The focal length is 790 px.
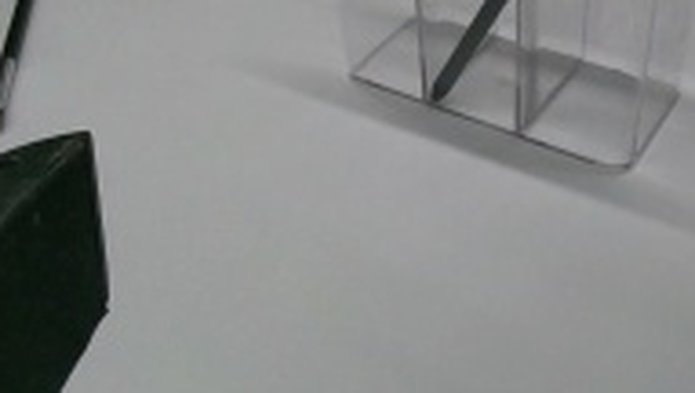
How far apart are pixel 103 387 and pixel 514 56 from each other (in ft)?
0.56

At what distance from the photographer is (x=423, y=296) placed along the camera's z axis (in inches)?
9.85

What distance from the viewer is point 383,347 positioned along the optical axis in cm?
23.9

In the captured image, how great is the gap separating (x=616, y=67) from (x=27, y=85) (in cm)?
26.2

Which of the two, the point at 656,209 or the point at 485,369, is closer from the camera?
the point at 485,369

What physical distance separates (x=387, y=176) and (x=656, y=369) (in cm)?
11.5

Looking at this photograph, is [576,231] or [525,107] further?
[525,107]

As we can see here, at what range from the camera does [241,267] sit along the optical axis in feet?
0.88

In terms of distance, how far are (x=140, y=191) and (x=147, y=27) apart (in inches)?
4.84

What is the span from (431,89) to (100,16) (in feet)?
0.64

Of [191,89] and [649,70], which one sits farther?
[191,89]

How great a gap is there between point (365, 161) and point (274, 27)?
0.11 m

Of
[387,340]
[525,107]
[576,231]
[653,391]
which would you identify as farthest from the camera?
[525,107]

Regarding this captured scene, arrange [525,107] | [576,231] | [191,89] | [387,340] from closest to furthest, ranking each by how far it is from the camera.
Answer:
[387,340] → [576,231] → [525,107] → [191,89]

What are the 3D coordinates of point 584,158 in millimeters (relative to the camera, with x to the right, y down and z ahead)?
(86, -14, 284)

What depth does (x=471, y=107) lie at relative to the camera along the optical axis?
30.4 cm

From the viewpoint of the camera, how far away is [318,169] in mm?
299

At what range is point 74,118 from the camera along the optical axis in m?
0.34

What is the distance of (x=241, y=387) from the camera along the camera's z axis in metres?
0.23

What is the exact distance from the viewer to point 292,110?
327mm

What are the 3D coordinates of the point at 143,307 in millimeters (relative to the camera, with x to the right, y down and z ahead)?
(-65, 35, 262)

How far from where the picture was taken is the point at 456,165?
11.47 inches

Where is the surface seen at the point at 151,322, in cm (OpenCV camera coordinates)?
(-6.2, 3.9, 25.7)
